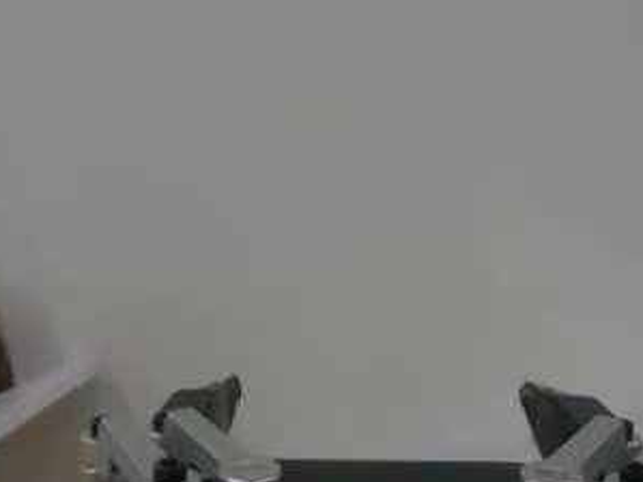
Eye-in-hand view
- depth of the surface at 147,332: 0.731 m
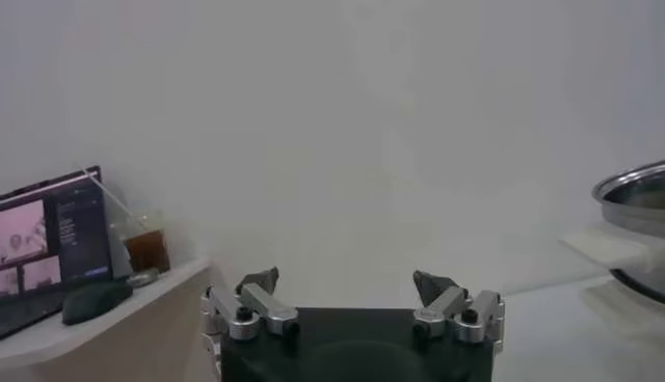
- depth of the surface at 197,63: 0.687 m
